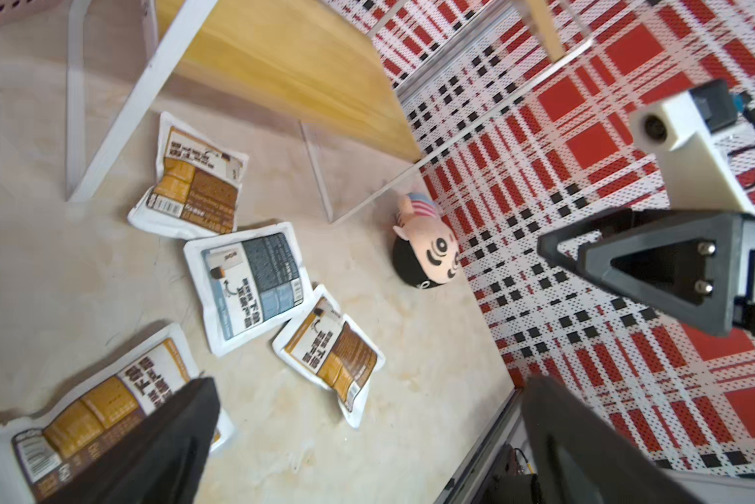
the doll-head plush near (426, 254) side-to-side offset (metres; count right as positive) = 0.086
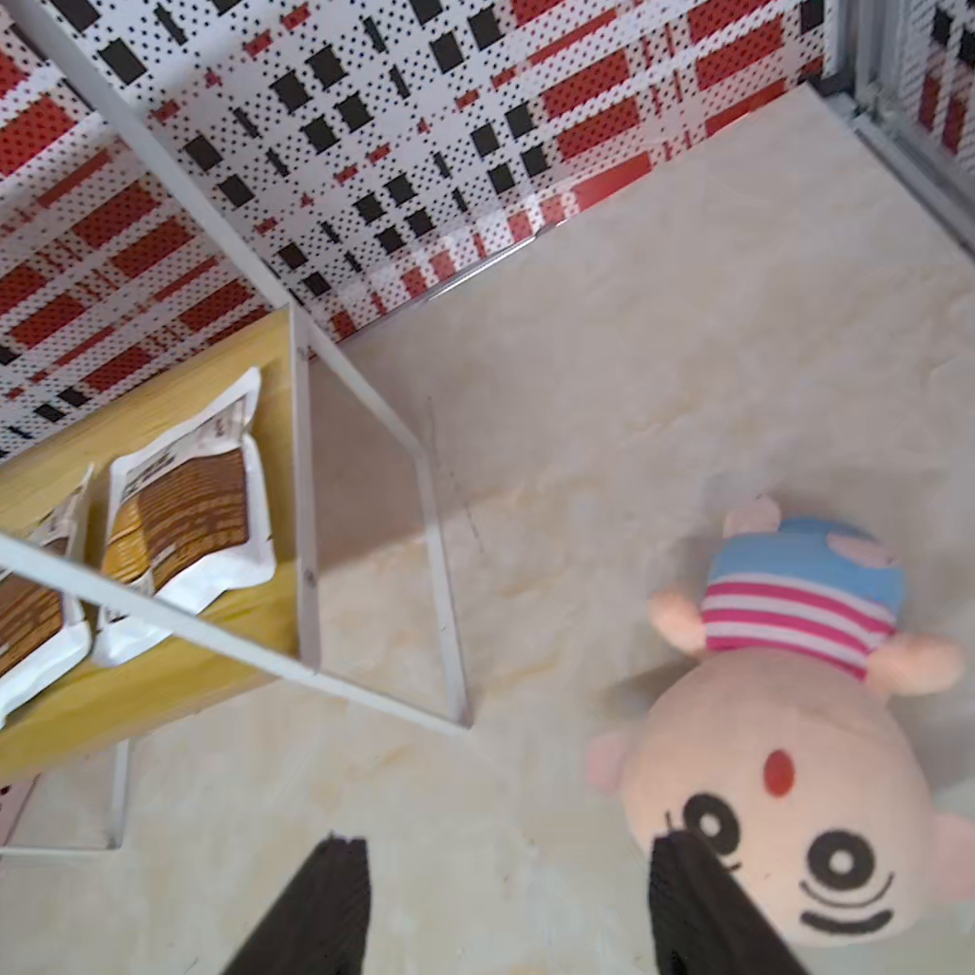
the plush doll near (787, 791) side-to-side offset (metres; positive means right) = 0.104
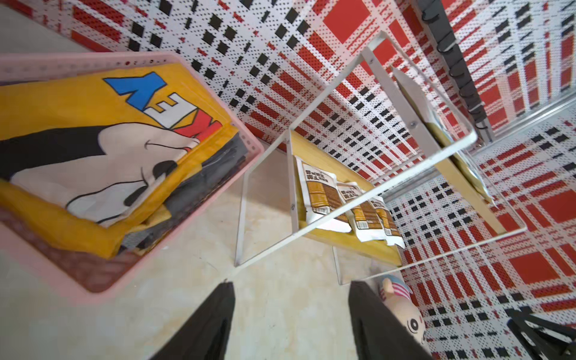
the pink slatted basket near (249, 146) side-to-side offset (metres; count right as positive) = -0.090
